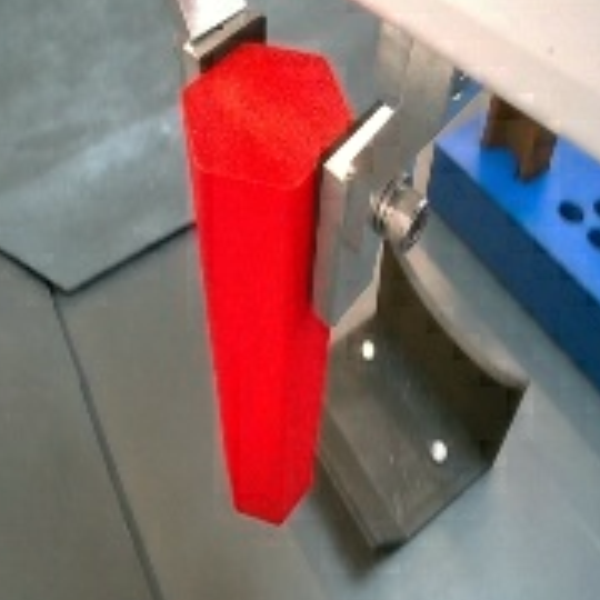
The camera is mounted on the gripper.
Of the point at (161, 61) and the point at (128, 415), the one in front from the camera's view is the point at (128, 415).
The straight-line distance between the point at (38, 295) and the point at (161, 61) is 19 cm.
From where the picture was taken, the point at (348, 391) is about 38 cm away.
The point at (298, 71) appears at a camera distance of 13 cm.
